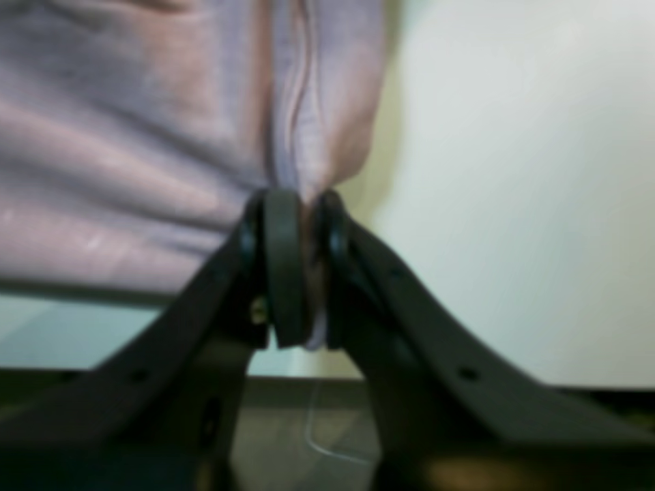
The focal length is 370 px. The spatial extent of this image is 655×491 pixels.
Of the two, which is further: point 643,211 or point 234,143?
point 643,211

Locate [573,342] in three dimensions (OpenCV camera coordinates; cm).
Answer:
(10.0, 4.0, 15.7)

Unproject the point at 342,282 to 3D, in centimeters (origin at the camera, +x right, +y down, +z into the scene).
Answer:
(0.4, 0.9, 9.0)

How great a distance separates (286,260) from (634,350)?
0.166 m

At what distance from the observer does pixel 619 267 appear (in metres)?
0.156

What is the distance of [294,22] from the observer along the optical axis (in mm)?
101

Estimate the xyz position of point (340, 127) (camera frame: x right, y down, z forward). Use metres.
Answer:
(0.004, -0.033, 0.106)

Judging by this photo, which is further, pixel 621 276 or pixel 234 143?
pixel 621 276

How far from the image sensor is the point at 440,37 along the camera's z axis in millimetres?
122

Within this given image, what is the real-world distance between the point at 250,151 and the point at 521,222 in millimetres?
102

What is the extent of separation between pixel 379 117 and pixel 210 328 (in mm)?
87

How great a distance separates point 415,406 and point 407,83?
9.8 centimetres

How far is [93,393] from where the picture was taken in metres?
0.051

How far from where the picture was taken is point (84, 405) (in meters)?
0.049

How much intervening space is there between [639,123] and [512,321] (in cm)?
8.9

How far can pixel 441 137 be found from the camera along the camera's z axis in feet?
0.420

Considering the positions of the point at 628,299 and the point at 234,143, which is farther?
the point at 628,299

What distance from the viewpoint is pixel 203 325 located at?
67 mm

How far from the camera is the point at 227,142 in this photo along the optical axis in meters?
0.106

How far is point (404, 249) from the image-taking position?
0.133m
